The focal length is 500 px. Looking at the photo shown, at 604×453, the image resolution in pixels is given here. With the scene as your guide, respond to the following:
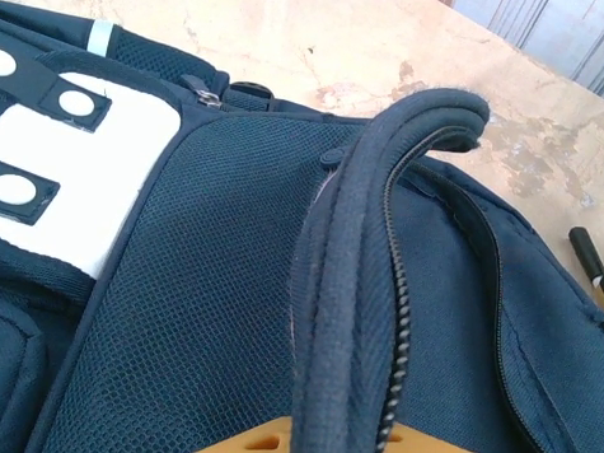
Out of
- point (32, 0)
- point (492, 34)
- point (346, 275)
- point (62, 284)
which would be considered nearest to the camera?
point (346, 275)

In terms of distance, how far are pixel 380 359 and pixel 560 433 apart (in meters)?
0.121

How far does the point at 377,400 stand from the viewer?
0.207ft

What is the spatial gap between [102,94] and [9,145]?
0.152 ft

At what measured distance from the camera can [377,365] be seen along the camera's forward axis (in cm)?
6.5

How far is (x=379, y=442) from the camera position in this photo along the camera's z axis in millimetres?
61

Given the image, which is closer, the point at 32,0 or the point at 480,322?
the point at 480,322

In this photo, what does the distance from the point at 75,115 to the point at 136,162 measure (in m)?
0.032

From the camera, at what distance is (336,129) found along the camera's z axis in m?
0.243

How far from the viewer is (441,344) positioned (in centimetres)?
17.4

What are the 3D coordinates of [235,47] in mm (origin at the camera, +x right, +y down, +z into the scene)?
(-53, -143, 411)

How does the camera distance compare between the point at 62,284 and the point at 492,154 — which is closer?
the point at 62,284

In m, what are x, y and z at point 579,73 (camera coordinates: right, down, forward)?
(0.305, -0.168, 0.546)

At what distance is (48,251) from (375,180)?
0.127 m

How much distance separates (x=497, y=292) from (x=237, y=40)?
0.317m

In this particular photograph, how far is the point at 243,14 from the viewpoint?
0.449 meters

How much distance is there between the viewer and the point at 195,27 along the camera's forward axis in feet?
1.369

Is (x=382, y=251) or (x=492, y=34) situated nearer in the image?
(x=382, y=251)

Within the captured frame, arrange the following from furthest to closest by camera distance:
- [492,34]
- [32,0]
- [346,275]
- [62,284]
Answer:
1. [492,34]
2. [32,0]
3. [62,284]
4. [346,275]

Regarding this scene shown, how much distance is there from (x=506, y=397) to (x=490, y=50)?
0.444 m

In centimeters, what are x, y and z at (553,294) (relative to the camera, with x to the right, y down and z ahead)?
(9.8, 2.6, 18.9)

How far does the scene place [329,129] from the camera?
0.241m

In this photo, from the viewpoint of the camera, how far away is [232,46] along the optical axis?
0.411m
